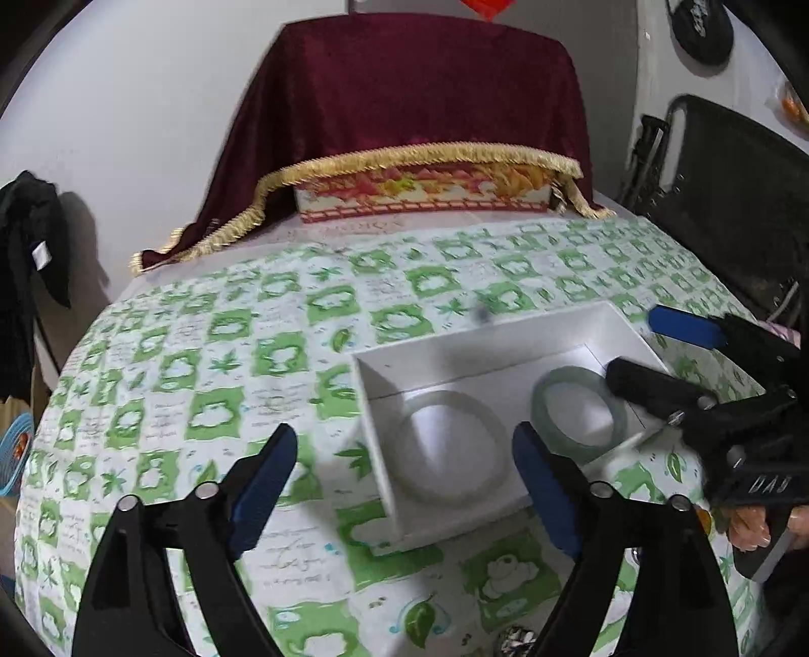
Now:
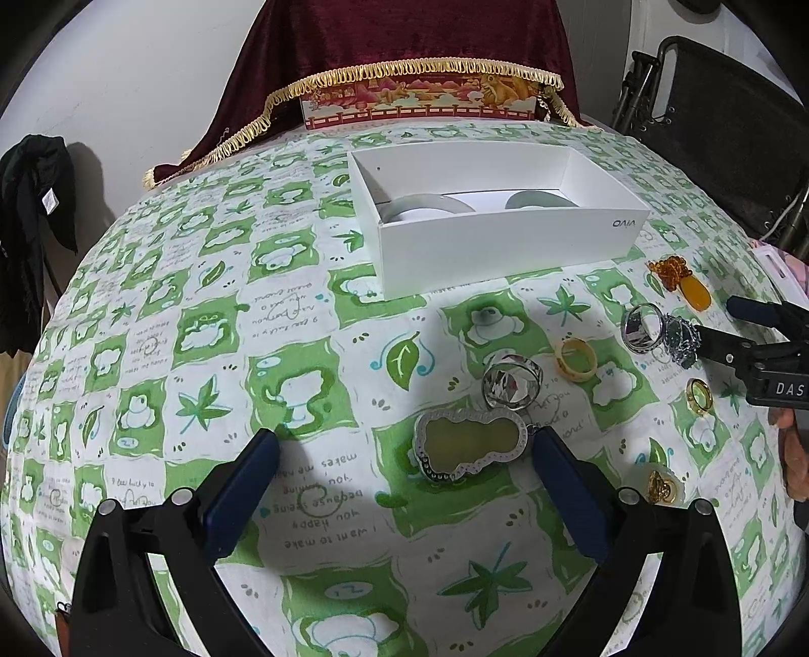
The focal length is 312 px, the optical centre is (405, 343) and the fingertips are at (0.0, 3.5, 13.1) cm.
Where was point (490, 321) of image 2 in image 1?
[506, 572]
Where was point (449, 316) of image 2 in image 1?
[465, 571]
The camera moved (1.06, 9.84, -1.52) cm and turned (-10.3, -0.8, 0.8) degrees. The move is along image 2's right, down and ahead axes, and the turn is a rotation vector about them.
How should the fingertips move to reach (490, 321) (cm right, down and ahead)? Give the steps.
In image 1: (506, 572)
Lens distortion: too large to triangulate
Estimated depth ≈ 14.7 cm
Right of the camera = (x − centre x) × depth / focal length = (490 − 405) × 14.7 / 312 = 4.0 cm
Down from the camera = (y − centre y) × depth / focal length = (321 − 343) × 14.7 / 312 = -1.0 cm
From the fingertips = (right, down, depth) − fingertips = (4.0, -1.0, 14.7) − (0.0, 3.5, 13.1) = (4.0, -4.5, 1.6) cm
Would the fingertips close on that exact spot? no
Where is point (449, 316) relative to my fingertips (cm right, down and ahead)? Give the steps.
In image 1: (465, 571)
Lens distortion: too large to triangulate
Estimated depth ≈ 14.9 cm
Right of the camera = (x − centre x) × depth / focal length = (449 − 405) × 14.9 / 312 = 2.1 cm
Down from the camera = (y − centre y) × depth / focal length = (316 − 343) × 14.9 / 312 = -1.3 cm
From the fingertips = (right, down, depth) − fingertips = (2.1, -1.3, 14.9) − (0.0, 3.5, 13.1) = (2.1, -4.8, 1.8) cm
Would the fingertips close on that exact spot? no
